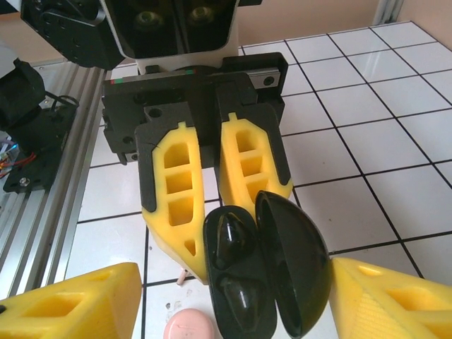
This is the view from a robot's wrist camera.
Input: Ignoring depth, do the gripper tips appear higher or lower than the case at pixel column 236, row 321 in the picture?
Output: higher
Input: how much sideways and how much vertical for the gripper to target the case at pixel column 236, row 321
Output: 0.001 metres right, 0.009 metres down
